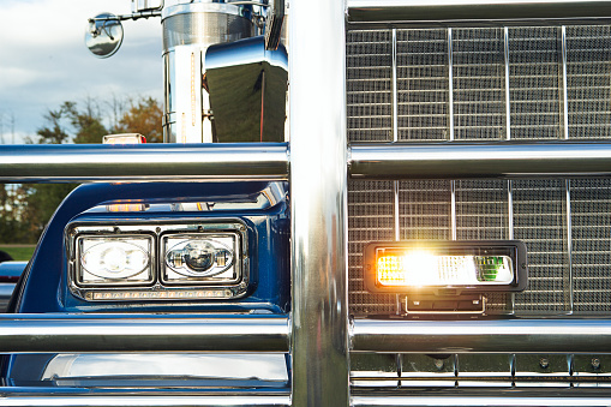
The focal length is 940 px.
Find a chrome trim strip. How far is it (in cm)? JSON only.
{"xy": [569, 246], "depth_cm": 209.6}
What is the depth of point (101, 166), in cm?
170.4
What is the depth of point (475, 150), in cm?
169.0
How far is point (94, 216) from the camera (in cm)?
205.7
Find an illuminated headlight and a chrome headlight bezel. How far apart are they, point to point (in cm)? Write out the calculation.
Illuminated headlight: pixel (445, 265), depth: about 190.5 cm
Chrome headlight bezel: pixel (159, 262), depth: about 205.3 cm
Offset across the image: about 60.3 cm
Depth offset = 205.3 - 190.5 = 14.8 cm
Distance = sqrt(offset across the image^2 + depth offset^2) = sqrt(60.3^2 + 14.8^2) = 62.1 cm
